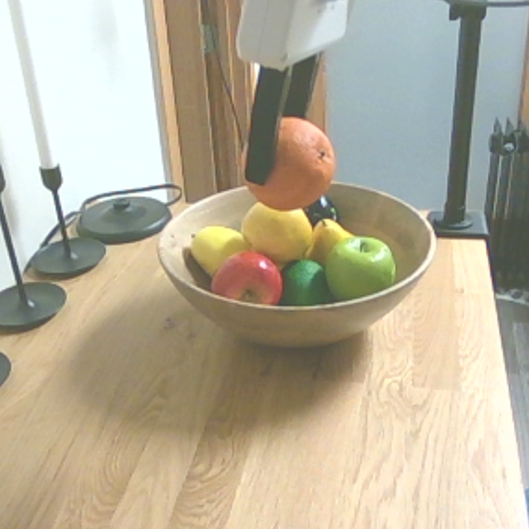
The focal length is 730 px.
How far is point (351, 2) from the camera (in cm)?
63.1
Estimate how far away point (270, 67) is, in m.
0.534
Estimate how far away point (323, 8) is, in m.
0.548
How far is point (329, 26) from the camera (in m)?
0.584
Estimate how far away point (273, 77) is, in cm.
53.9
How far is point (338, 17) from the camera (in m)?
0.606
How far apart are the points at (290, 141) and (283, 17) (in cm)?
17.3
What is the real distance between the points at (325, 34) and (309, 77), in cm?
4.3
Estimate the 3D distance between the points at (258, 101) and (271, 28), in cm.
8.2
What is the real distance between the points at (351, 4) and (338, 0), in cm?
5.0
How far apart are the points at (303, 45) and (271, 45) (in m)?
0.049
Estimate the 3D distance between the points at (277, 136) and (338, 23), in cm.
12.6
